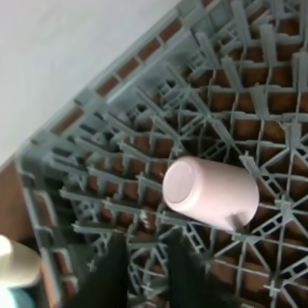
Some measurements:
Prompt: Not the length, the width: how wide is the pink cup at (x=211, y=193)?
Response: About 6.4 cm.

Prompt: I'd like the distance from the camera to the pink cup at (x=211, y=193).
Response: About 26.9 cm.

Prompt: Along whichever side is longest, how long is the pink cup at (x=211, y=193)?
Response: About 10.3 cm.

